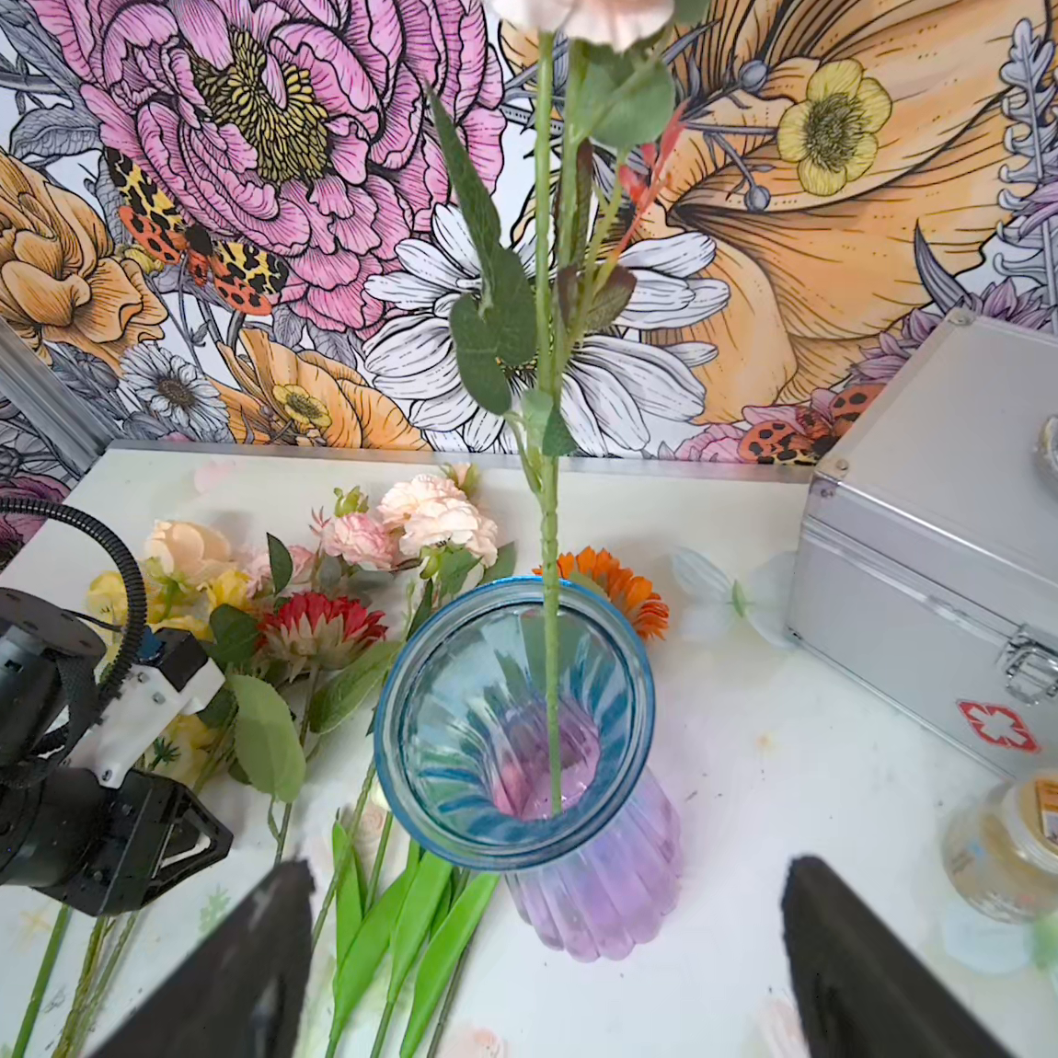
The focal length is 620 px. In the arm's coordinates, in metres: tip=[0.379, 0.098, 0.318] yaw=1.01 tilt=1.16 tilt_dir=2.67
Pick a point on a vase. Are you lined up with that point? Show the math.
Vase: at (554, 856)
Where the gripper would land if it went straight down: (670, 1022)
Offset right in the image: about -0.020 m
Offset up in the image: about 0.028 m
Image right, in the arm's axes = (cos(yaw), sin(yaw)) = (cos(1.01), sin(1.01)) = (0.532, 0.847)
Image up, in the arm's axes = (-sin(yaw), cos(yaw)) = (-0.847, 0.532)
Move = offset right * image right + offset up * image up = -0.020 * (0.532, 0.847) + 0.028 * (-0.847, 0.532) = (-0.034, -0.002) m
New position = tip + move = (0.379, 0.098) + (-0.034, -0.002) = (0.345, 0.096) m
Length of the move = sqrt((-0.034)^2 + (-0.002)^2) = 0.034 m
Lined up (within 0.02 m)? 0.034 >= 0.02, so no
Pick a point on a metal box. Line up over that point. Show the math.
Metal box: at (1026, 584)
Where the gripper would land if it went straight down: (670, 1022)
Offset right in the image: about 0.182 m
Offset up in the image: about 0.137 m
Image right, in the arm's axes = (cos(yaw), sin(yaw)) = (cos(1.01), sin(1.01)) = (0.532, 0.847)
Image up, in the arm's axes = (-sin(yaw), cos(yaw)) = (-0.847, 0.532)
Move = offset right * image right + offset up * image up = 0.182 * (0.532, 0.847) + 0.137 * (-0.847, 0.532) = (-0.019, 0.227) m
New position = tip + move = (0.379, 0.098) + (-0.019, 0.227) = (0.360, 0.325) m
Length of the move = sqrt((-0.019)^2 + 0.227^2) = 0.228 m
Lined up to begin with (within 0.02 m)? 0.228 >= 0.02, so no
